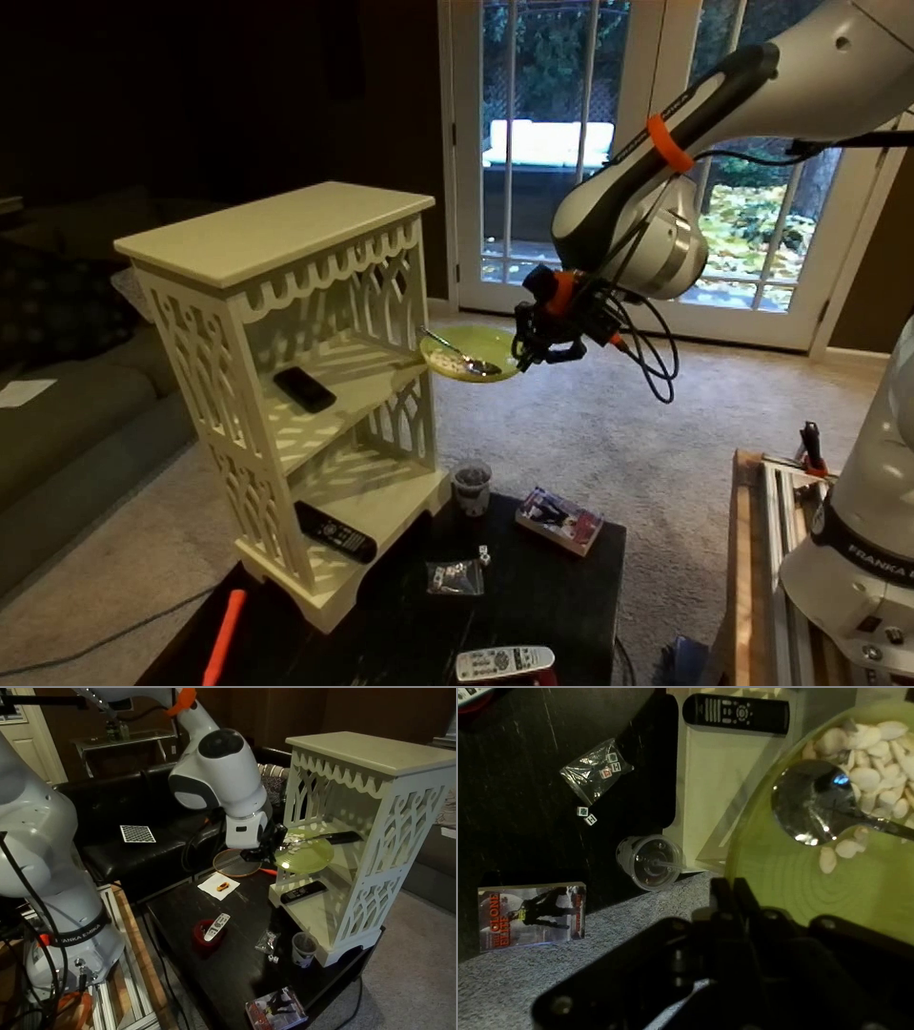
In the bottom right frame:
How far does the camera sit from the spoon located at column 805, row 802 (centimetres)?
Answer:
It's about 19.0cm away.
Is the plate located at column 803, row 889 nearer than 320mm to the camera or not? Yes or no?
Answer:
yes
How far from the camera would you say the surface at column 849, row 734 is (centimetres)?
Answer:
Depth: 19.3cm.
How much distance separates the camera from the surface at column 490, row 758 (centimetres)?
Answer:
54.6cm, roughly.
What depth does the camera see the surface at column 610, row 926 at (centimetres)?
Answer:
Maybe 115.6cm.
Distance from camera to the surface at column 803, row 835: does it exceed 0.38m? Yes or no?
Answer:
no
